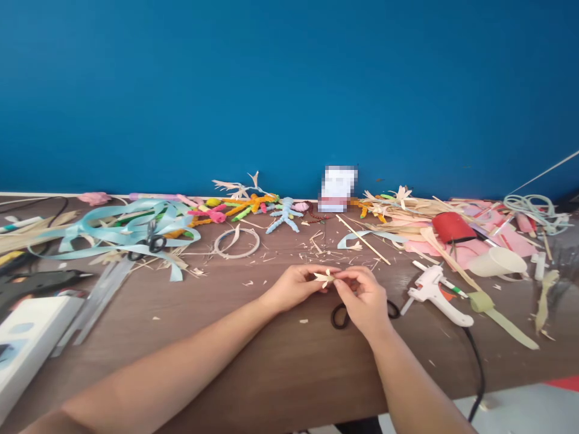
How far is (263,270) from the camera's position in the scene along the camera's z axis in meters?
0.383

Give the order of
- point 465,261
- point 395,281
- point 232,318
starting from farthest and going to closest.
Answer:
point 465,261 > point 395,281 > point 232,318

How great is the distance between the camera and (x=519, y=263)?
0.330m

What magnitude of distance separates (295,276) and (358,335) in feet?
0.499

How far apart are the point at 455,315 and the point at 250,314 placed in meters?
0.343

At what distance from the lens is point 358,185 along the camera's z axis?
0.473 metres

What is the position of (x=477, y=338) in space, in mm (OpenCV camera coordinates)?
(326, 283, 303)

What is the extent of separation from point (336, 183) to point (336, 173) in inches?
1.20

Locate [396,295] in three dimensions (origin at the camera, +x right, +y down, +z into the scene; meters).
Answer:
(0.204, 0.198, 0.350)

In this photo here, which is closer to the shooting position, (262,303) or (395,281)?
(262,303)

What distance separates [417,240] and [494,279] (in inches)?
7.41

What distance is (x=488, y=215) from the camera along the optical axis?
497mm

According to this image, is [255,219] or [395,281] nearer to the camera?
[395,281]

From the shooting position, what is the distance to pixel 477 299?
0.329 metres

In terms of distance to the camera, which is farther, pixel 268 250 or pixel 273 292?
pixel 268 250

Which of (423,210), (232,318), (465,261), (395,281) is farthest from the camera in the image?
(423,210)

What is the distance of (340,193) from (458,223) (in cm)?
28.9

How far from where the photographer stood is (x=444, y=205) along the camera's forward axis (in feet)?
1.583

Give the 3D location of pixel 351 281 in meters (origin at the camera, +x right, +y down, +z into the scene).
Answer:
(0.103, 0.142, 0.312)

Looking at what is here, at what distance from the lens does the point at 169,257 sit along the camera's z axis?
1.263 feet

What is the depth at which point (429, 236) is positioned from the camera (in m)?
0.430

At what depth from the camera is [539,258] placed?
0.407 metres

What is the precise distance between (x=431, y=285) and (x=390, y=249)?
117mm
